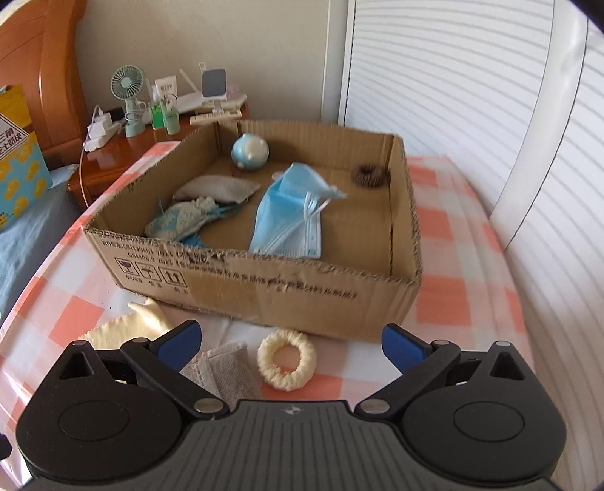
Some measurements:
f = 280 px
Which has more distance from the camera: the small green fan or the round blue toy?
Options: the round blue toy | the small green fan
the small green fan
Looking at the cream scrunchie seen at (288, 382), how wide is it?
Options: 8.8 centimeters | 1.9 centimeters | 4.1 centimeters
4.1 centimeters
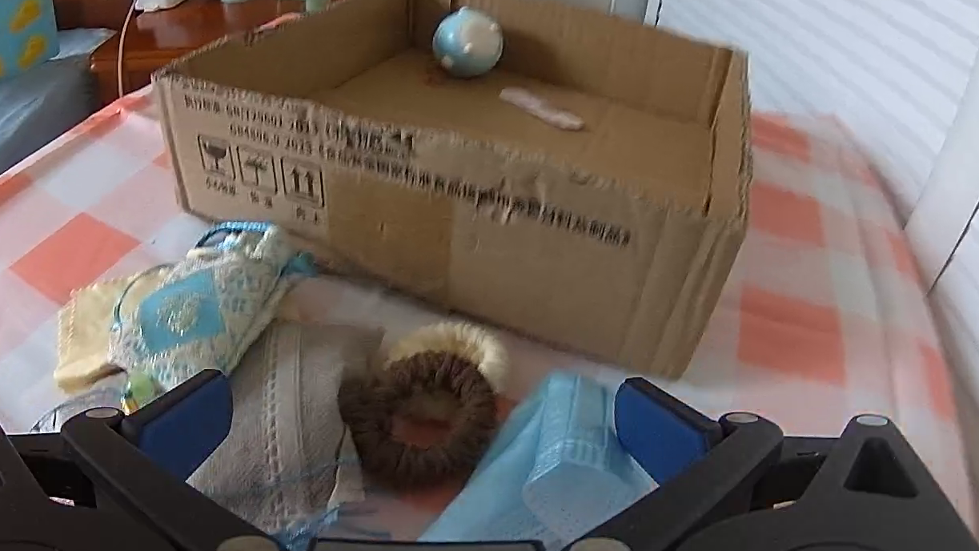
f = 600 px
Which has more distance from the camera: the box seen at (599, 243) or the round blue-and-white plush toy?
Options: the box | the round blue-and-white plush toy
the round blue-and-white plush toy
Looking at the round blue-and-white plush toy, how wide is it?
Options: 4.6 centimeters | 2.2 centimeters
4.6 centimeters
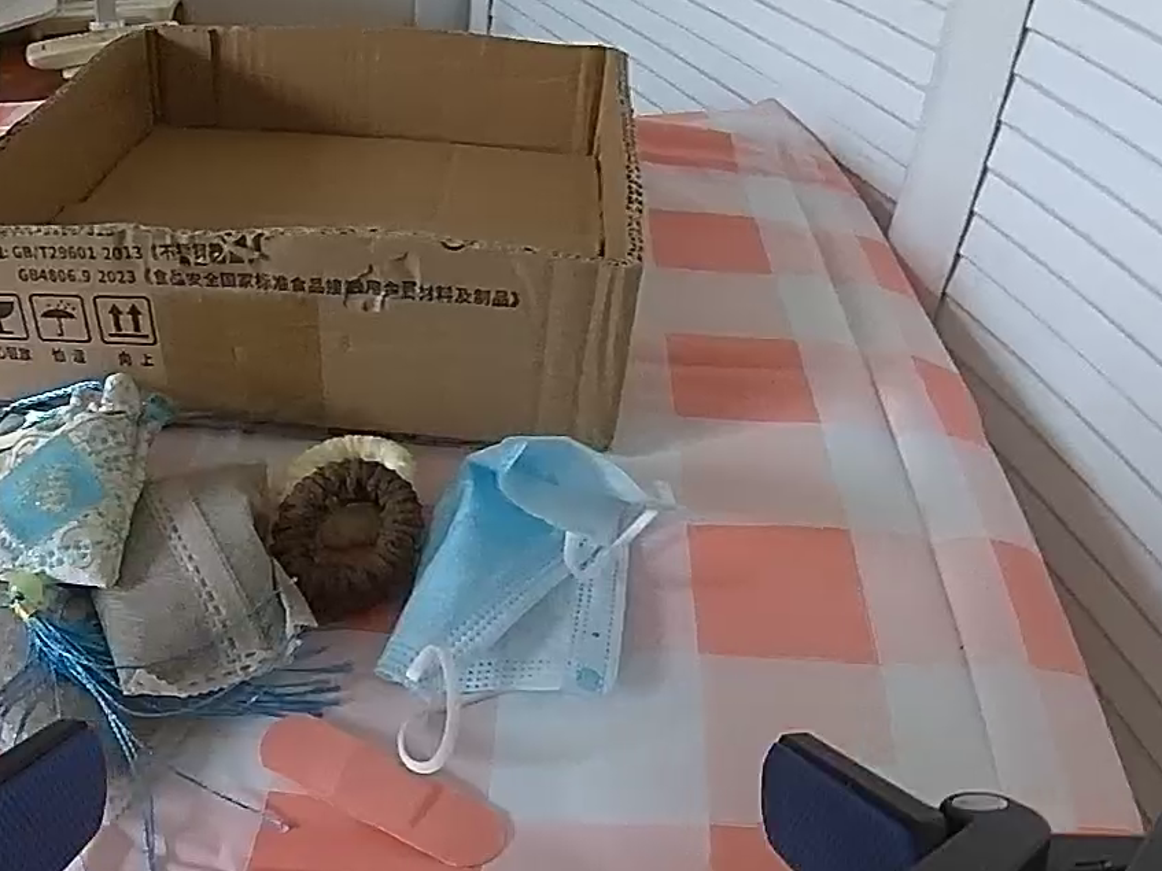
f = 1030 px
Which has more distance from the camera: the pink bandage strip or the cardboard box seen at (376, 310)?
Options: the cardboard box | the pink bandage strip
the cardboard box
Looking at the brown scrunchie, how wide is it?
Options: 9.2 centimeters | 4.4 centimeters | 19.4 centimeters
4.4 centimeters
